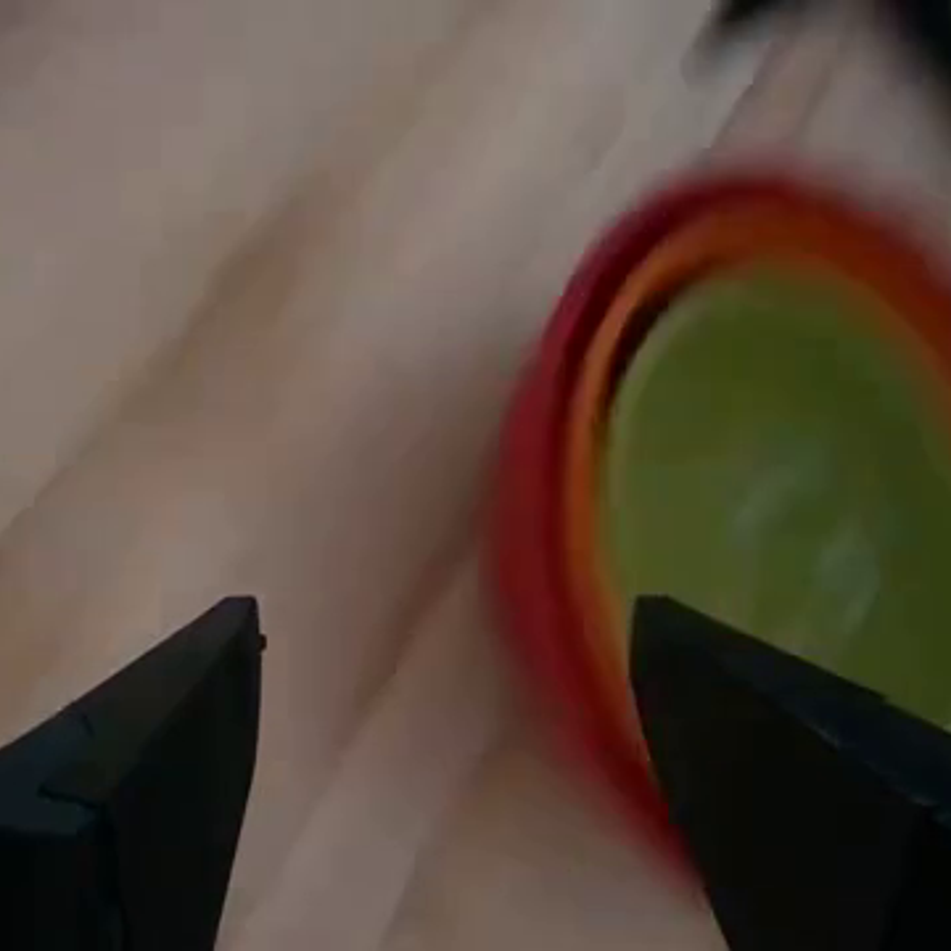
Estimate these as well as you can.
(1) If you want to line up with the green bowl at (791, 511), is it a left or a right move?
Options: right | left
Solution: right
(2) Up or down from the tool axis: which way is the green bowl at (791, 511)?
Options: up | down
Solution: down
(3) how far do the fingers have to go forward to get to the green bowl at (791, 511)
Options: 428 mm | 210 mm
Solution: 210 mm
